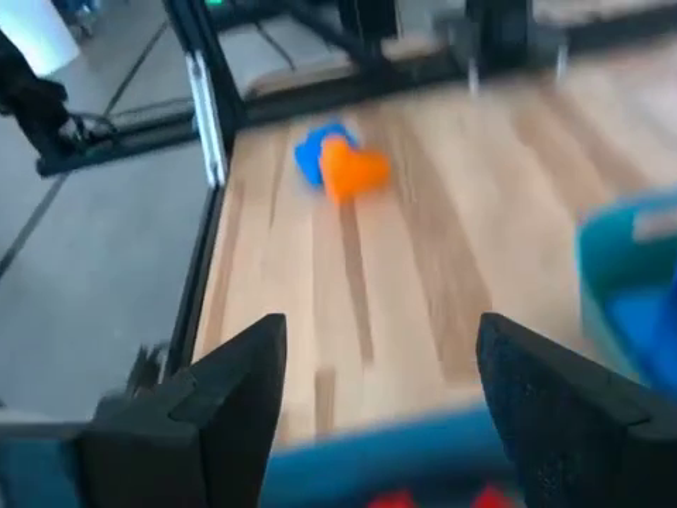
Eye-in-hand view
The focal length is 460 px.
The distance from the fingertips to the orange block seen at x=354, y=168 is 14.1 inches.
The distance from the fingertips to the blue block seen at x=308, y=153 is 15.8 inches.
